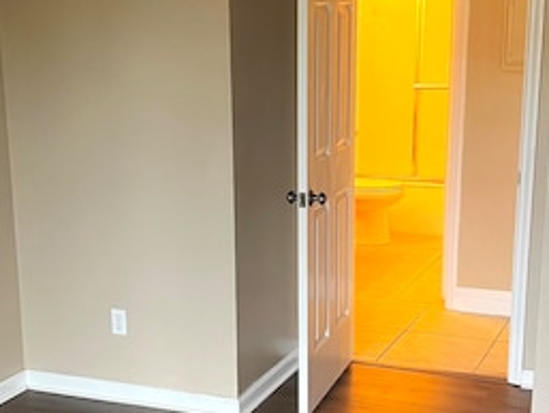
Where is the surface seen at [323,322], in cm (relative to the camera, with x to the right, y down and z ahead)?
(20, 48, 401)

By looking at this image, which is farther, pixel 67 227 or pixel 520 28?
pixel 520 28

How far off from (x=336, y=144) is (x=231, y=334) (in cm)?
90

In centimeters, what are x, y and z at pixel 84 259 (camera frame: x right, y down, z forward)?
(-80, 22, 403)

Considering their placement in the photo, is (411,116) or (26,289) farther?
(411,116)

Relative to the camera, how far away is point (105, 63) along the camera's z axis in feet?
12.6

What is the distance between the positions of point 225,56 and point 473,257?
7.63 feet

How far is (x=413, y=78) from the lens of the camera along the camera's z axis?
777 centimetres

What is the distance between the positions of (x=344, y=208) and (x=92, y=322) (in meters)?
1.18

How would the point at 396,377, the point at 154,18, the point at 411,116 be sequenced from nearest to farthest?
1. the point at 154,18
2. the point at 396,377
3. the point at 411,116

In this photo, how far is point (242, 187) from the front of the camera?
383 cm

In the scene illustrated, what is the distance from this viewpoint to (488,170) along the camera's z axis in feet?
17.5

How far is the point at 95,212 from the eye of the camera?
3.97 meters

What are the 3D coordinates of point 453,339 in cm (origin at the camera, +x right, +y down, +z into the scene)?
(91, 68, 493)

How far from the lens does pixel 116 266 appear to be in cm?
398

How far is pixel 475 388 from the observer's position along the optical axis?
4258 millimetres

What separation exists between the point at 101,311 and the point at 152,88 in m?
0.97

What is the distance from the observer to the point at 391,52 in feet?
25.6

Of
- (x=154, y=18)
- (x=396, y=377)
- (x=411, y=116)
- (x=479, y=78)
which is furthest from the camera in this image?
(x=411, y=116)

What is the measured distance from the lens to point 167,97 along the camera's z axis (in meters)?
3.76

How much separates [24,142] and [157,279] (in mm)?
801

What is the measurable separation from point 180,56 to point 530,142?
60.7 inches

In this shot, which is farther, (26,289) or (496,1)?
(496,1)
